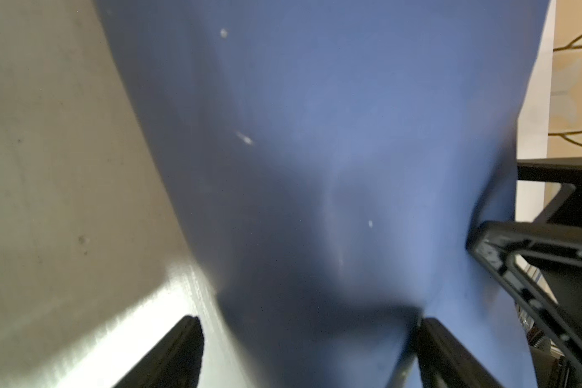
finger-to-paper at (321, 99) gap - 3 inches
